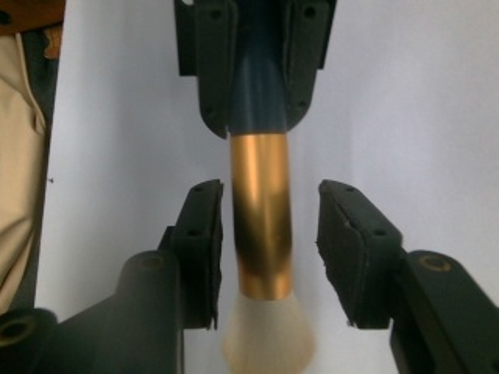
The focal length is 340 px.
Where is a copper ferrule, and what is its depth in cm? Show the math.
Pixel: (259, 151)
Edges: (258, 134), (265, 299)
Apparent span = √((265 − 258)² + (299 − 134)²) = 165 px
Real span ≈ 4.6 cm
Depth = focal length × real span / apparent span = 340 × 4.6 / 165 = 9.5 cm
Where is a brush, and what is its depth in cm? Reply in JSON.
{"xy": [267, 338], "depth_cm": 9.9}
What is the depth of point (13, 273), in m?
0.23
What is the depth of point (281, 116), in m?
0.10
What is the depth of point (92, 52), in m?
0.16
